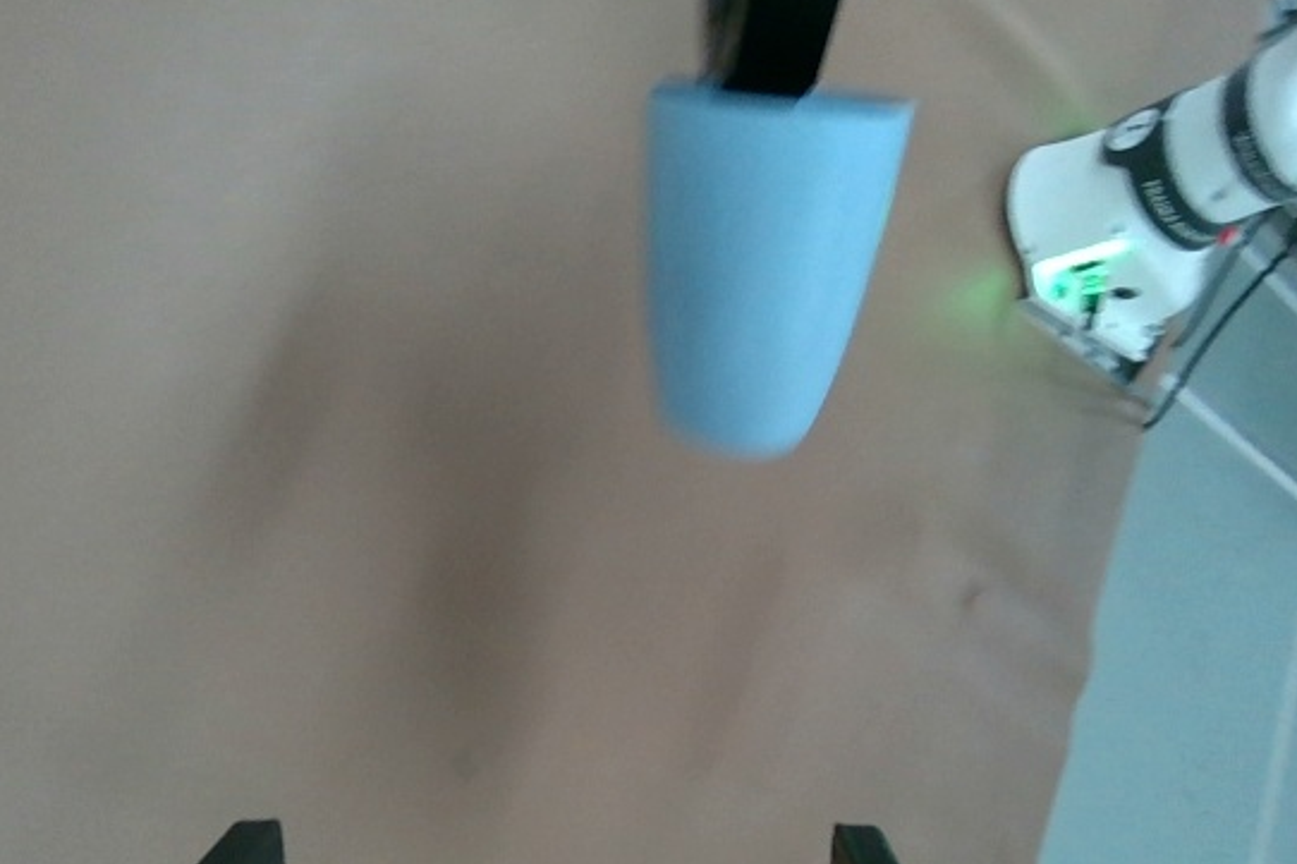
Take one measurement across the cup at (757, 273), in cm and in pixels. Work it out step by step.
Physical size: about 6.5 cm
Opposite edges: (647, 265), (867, 281)
Size in pixels = sqrt((867 - 647)^2 + (281 - 265)^2) = 221 px
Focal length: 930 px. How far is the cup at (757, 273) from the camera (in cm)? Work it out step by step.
Distance = focal length * physical size / size in pixels = 930 * 6.5 / 221 = 27.4 cm
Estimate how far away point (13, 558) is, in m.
0.485
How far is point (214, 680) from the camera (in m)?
0.524
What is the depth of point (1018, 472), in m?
0.832
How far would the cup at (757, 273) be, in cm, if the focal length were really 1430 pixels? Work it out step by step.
Distance = focal length * physical size / size in pixels = 1430 * 6.5 / 221 = 42.1 cm
